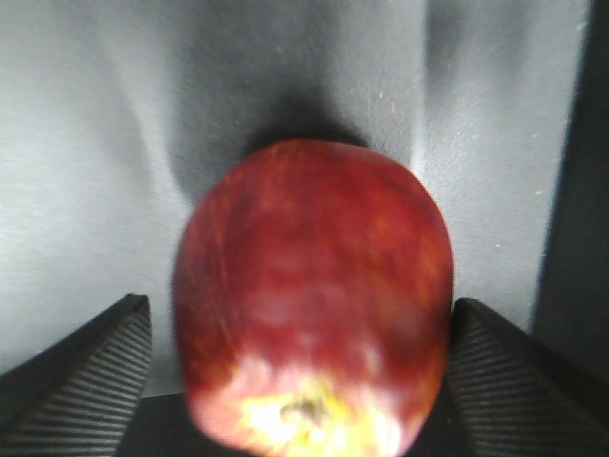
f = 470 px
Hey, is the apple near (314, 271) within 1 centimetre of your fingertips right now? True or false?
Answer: False.
